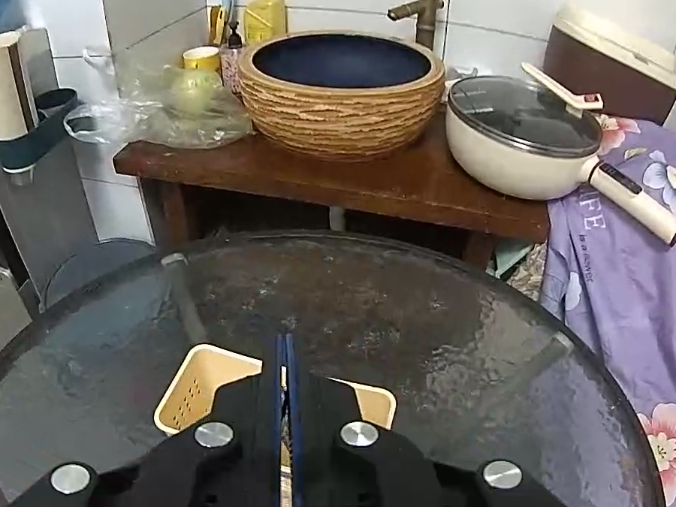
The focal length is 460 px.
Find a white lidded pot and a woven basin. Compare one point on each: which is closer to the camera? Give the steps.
White lidded pot: at (521, 144), depth ≈ 61.4 cm
Woven basin: at (341, 92), depth ≈ 69.1 cm
Compare the depths: 61.4 < 69.1
Closer to the camera: white lidded pot
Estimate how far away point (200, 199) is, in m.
0.981
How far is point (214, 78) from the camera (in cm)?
91.5
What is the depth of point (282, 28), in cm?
103.7
